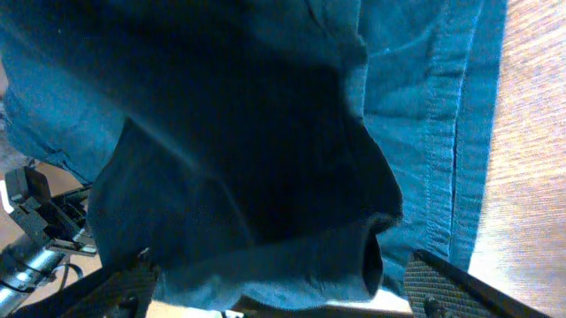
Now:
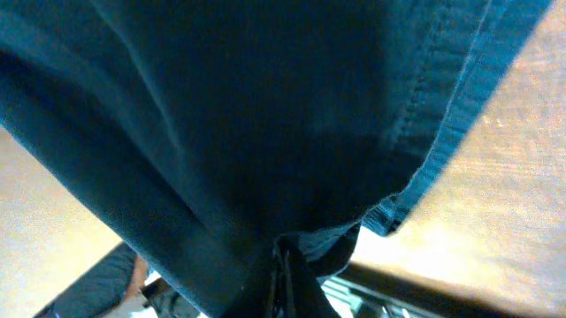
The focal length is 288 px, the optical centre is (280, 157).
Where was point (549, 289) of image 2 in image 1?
[520, 290]
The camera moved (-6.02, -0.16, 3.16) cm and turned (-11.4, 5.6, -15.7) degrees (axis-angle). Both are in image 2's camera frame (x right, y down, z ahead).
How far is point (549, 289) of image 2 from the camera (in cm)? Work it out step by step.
In image 1: (520, 290)
Lens distortion: small
With the camera's turn undone = (520, 290) rotated by (11.4, -5.6, 15.7) degrees = (429, 267)
Parallax in x = 429 - 549 = -120 px
Pixels from centre = 429 - 280 = 149 px
Depth = (focal length * move right - pixels from centre * move ahead) / parallax = (288 * (-6.02) - 149 * 3.16) / (-120) = (-1733.76 - 470.84) / (-120) = -2204.6 / (-120) = 18.4 cm
